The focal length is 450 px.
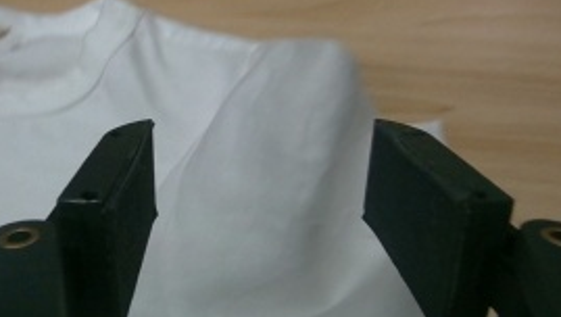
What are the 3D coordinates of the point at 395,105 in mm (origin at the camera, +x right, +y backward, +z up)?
(44, -183, 21)

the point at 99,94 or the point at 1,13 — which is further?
the point at 1,13

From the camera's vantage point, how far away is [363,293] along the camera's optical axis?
14.4 cm

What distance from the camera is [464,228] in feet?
0.242

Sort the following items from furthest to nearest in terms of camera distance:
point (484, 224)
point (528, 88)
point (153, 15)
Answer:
1. point (153, 15)
2. point (528, 88)
3. point (484, 224)

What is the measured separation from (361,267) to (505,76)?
4.05 inches

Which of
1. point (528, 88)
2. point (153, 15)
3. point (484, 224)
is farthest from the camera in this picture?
point (153, 15)

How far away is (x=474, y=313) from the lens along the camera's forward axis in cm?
8.0

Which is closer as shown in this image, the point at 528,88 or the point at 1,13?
the point at 528,88

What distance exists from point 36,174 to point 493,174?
0.550ft

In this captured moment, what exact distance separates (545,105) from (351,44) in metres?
0.077

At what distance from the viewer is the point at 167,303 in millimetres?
143

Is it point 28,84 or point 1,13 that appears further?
point 1,13

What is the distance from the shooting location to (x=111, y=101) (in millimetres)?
186

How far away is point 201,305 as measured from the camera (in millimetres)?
143

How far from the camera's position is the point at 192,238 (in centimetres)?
15.2

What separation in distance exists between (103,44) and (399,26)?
137 mm

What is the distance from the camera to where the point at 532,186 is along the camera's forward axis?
6.49 inches

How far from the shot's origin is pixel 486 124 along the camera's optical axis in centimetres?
17.8

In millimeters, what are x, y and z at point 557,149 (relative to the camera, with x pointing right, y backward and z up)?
(97, -172, 4)

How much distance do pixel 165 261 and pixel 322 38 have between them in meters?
0.117

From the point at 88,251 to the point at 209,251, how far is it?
3.29 inches

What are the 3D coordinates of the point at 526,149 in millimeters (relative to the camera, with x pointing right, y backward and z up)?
(86, -172, 4)
